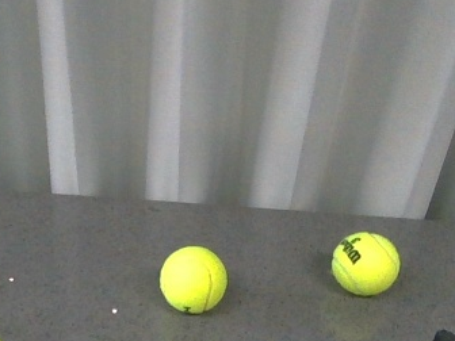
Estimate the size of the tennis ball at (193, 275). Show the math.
Actual size ≈ 6.5 cm
Endpoints: (193, 246), (193, 313)
Size in the image = 313 - 246 = 67 px
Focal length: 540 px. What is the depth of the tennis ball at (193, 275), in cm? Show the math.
Distance from the camera = focal length × actual size / size in the image = 540 × 6.5 / 67 = 52.4 cm
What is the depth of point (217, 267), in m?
0.53
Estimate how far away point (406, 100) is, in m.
0.67
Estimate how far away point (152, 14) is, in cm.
63.2
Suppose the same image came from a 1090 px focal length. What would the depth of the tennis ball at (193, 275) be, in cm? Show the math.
Distance from the camera = focal length × actual size / size in the image = 1090 × 6.5 / 67 = 105.7 cm
